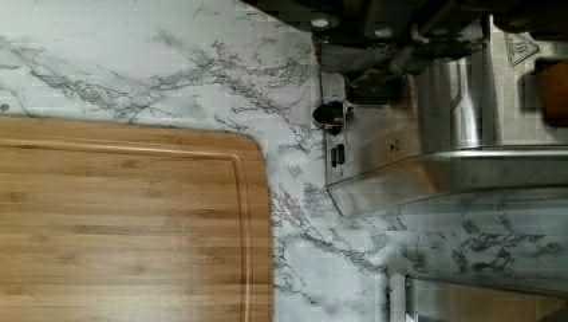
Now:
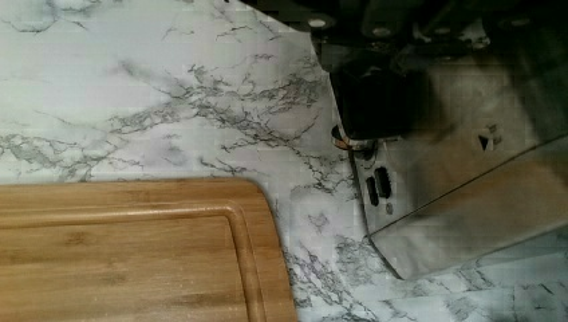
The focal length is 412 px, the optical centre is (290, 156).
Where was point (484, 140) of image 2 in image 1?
[392, 146]
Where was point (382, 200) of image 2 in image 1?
[338, 165]
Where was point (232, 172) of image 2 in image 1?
[237, 128]
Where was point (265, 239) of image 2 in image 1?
[257, 179]
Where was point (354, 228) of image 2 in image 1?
[318, 179]
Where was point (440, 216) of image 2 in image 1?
[367, 182]
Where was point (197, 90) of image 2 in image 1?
[217, 62]
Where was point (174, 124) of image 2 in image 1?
[199, 87]
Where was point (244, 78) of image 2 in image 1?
[253, 56]
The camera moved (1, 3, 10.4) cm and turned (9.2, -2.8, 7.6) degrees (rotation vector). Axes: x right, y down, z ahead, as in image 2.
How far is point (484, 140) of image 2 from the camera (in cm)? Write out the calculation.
In image 1: (392, 146)
Lens distortion: small
Without the rotation = (392, 146) rotated by (-9.2, 2.8, -7.6) degrees = (417, 198)
Disparity in x = 417 − 484 = -67 px
Pixels from centre = 417 − 290 = 127 px
Depth = (focal length × move right − pixels from centre × move ahead) ÷ disparity = (412 × 1 − 127 × 10.4) ÷ (-67) = (412 − 1320.8) ÷ (-67) = -908.8 ÷ (-67) = 13.6 cm
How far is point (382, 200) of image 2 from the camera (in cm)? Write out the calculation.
In image 1: (338, 165)
Lens distortion: small
Without the rotation = (338, 165) rotated by (-9.2, 2.8, -7.6) degrees = (365, 224)
Disparity in y = 224 − 200 = 24 px
Pixels from centre = 224 − 156 = 68 px
Depth = (focal length × move down − pixels from centre × move ahead) ÷ disparity = (412 × 3 − 68 × 10.4) ÷ 24 = (1236 − 707.2) ÷ 24 = 528.8 ÷ 24 = 22.0 cm
